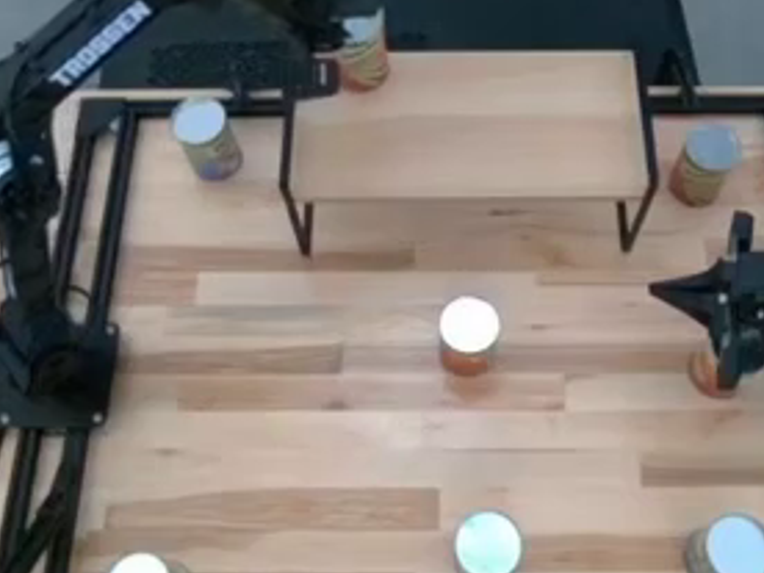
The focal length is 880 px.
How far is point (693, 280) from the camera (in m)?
0.916
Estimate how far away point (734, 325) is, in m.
0.894
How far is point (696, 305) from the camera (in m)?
0.902
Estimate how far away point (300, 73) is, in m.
0.815
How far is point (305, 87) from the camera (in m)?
0.812
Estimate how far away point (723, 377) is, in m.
0.854
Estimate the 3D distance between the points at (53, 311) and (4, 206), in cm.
21.1
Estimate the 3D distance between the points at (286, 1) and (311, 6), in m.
0.024
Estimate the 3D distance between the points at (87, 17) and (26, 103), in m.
0.079
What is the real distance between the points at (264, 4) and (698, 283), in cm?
51.3
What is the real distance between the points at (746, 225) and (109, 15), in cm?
63.7
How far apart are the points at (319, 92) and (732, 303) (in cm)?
46.8
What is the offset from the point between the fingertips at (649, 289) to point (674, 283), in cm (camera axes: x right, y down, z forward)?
2.3, -0.7, -1.3
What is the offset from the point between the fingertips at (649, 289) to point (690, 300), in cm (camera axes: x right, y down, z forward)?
3.6, 1.0, -2.8
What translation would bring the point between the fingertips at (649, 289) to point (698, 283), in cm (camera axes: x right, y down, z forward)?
4.7, -0.7, -1.9
